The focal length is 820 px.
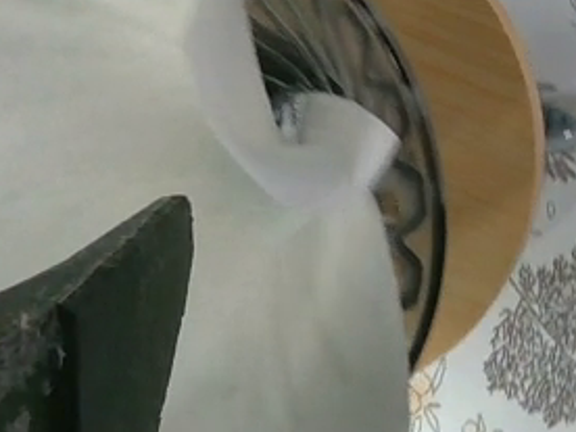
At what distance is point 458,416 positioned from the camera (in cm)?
29.7

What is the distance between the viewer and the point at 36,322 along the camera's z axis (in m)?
0.096

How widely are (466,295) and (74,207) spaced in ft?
0.286

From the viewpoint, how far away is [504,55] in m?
0.179

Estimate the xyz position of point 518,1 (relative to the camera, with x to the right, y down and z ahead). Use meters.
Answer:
(0.083, -0.077, 0.282)

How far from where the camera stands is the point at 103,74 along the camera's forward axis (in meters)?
0.165

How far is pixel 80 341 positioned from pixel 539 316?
0.709 ft

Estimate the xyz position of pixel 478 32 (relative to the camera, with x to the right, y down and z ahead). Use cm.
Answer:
(4.4, -4.2, 18.1)

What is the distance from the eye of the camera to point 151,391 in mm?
132

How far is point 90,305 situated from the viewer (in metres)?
0.106

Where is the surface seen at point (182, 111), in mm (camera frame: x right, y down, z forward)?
(-21, -21, 166)

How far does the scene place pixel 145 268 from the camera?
0.419 ft

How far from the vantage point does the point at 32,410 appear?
0.091m

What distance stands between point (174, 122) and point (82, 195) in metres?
0.024

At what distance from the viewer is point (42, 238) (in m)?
0.173
